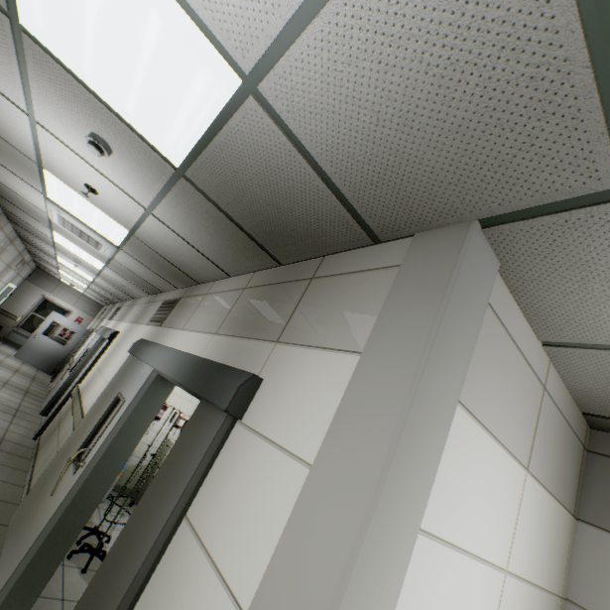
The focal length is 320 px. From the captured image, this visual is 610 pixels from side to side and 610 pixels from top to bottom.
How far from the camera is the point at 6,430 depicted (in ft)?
18.0

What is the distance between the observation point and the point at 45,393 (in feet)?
29.9

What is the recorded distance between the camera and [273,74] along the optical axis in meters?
1.24

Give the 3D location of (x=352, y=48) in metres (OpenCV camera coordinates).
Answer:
(0.15, -0.83, 1.04)

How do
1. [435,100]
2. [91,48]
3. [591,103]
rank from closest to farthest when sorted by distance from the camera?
1. [591,103]
2. [435,100]
3. [91,48]

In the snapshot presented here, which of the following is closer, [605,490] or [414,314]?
[414,314]

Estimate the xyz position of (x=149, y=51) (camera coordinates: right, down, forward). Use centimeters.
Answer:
(-69, -112, 141)

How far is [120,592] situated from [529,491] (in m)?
2.13

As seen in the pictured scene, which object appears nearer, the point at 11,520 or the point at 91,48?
the point at 91,48

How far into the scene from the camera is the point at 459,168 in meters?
1.21

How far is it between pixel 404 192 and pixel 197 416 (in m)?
1.68

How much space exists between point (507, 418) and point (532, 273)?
73cm

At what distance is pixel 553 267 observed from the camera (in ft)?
4.57

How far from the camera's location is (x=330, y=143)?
54.5 inches

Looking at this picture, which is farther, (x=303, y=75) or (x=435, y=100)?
(x=303, y=75)

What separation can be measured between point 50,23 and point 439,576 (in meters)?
3.00

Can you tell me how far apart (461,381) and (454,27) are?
116 cm

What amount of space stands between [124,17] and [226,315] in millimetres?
1988

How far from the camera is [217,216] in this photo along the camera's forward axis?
2.40 metres

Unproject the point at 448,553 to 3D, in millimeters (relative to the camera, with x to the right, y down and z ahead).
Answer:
(569, 989, 1251)

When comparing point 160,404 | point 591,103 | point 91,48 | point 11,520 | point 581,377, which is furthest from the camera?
point 11,520

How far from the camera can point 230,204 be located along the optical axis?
7.14 feet

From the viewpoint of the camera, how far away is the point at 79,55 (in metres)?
1.63
